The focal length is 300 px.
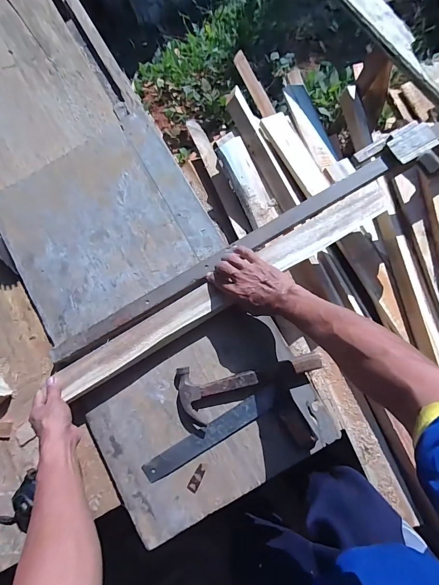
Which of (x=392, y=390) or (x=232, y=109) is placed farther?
(x=232, y=109)

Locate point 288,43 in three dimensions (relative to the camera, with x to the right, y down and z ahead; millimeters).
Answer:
(293, -1054, 1282)

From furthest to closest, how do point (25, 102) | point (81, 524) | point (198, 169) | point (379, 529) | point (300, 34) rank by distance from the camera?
point (300, 34) > point (198, 169) > point (25, 102) > point (379, 529) > point (81, 524)

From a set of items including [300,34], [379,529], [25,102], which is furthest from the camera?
[300,34]

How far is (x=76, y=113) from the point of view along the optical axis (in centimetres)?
71.4

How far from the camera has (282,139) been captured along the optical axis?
2.449ft

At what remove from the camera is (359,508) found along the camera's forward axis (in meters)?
0.60

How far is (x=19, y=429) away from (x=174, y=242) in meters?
0.48

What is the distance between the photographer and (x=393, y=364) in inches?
12.13

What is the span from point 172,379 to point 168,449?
4.95 inches

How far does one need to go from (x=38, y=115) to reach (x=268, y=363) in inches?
31.31

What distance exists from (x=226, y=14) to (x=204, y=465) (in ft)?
5.68

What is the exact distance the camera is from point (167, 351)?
586 mm

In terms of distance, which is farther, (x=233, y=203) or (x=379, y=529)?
(x=233, y=203)

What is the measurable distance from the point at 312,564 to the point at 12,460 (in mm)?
606

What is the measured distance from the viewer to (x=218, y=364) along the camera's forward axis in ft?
1.90

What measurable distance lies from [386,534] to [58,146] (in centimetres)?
100.9

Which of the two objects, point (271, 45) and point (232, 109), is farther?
point (271, 45)

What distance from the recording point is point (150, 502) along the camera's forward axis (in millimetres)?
558

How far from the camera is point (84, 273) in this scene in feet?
2.06

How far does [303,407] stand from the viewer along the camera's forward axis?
0.56 meters

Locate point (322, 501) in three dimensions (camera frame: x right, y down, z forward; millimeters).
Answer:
(224, 457, 661)

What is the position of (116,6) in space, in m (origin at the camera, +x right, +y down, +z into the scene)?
(-0.531, -1.474, 1.563)
